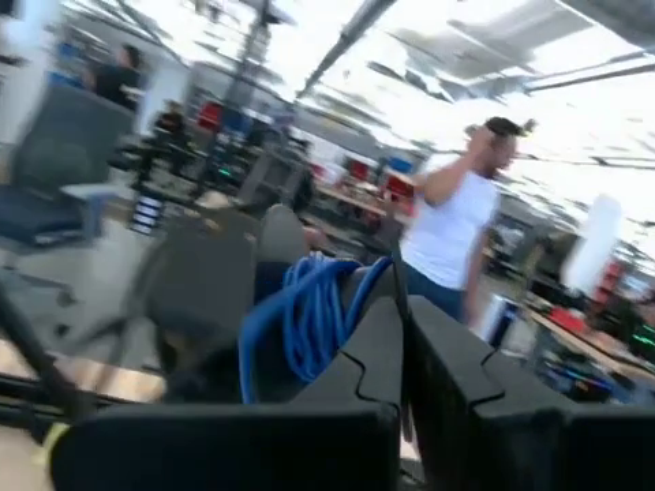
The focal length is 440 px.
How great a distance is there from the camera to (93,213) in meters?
2.162

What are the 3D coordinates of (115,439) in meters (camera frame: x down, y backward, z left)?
(0.015, -0.035, 0.016)

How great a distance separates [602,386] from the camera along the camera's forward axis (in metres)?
2.774

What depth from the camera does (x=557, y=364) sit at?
3.053 metres

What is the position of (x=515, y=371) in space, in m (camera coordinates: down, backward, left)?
(0.019, -0.066, -0.029)

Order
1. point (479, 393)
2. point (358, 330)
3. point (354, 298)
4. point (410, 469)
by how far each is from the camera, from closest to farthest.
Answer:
point (479, 393) → point (358, 330) → point (354, 298) → point (410, 469)

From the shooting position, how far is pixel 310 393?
0.061m

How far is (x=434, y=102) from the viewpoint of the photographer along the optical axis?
5184 mm

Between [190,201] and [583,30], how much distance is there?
3452 mm

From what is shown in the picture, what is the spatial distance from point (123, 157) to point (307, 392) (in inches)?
83.47

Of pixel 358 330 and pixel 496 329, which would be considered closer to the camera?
pixel 358 330

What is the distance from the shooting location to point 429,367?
0.250ft

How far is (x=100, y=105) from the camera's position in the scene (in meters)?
2.254

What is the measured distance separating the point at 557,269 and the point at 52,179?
354.2 centimetres

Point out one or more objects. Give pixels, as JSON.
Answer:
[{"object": "person", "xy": [448, 224]}]

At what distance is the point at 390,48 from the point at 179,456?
218.72 inches

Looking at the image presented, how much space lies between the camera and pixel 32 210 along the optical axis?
6.747ft

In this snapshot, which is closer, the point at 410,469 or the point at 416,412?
the point at 416,412
